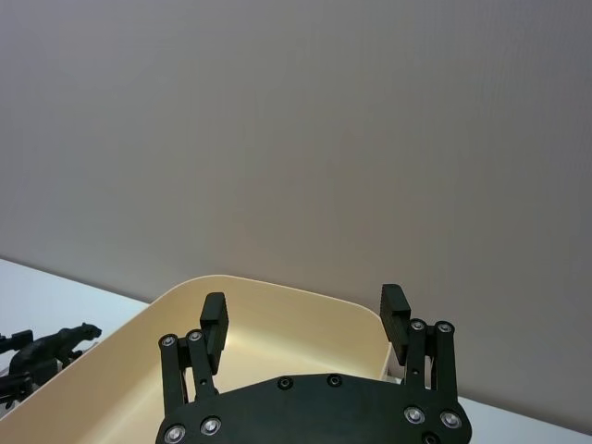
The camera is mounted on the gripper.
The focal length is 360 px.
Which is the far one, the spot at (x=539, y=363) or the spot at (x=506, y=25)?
spot at (x=539, y=363)
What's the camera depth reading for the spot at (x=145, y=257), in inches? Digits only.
18.8
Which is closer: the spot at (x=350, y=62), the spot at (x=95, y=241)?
spot at (x=350, y=62)
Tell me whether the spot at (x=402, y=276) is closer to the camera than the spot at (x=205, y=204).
yes
